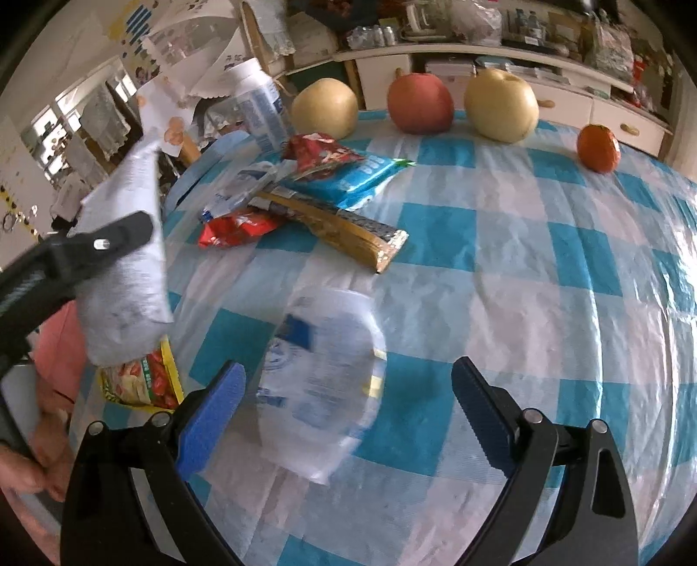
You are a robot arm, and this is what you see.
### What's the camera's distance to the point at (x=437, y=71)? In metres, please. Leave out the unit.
0.807

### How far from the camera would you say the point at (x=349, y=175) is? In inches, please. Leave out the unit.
7.0

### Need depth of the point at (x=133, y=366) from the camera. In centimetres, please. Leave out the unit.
13.0

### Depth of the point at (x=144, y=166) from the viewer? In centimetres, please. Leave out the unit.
11.4

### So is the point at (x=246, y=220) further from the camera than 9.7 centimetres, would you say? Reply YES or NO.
YES

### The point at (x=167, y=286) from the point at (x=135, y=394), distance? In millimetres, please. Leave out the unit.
125

